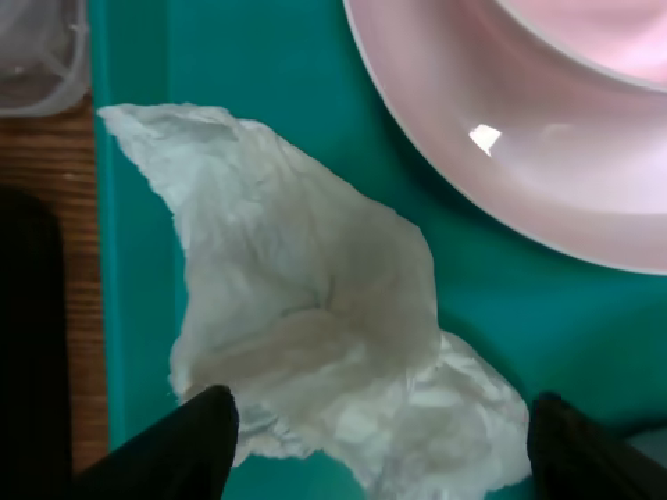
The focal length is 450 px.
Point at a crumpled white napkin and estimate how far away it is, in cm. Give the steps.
Pixel: (310, 313)
Opposite edges: (170, 380), (418, 229)
Span in pixels = √((418 - 170)² + (380 - 229)²) = 290 px
Physical span ≈ 8.8 cm
Depth = focal length × physical span / span in pixels = 450 × 8.8 / 290 = 13.7 cm
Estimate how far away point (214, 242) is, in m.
0.136
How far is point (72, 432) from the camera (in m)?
0.158
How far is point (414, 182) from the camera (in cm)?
14.1
